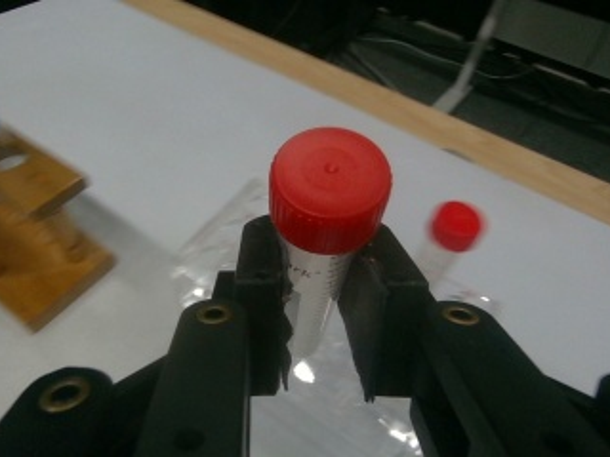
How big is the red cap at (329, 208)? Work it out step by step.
Real size ≈ 2.2 cm
Edge pixels: (329, 128), (329, 254)
Size in pixels = 254 - 128 = 126 px
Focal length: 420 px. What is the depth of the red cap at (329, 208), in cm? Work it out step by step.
Depth = focal length × real size / size in pixels = 420 × 2.2 / 126 = 7.3 cm
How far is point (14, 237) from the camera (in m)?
0.282
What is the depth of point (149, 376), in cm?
6.8
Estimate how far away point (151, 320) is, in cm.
26.8
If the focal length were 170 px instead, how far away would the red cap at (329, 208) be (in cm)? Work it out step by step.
Depth = focal length × real size / size in pixels = 170 × 2.2 / 126 = 3.0 cm
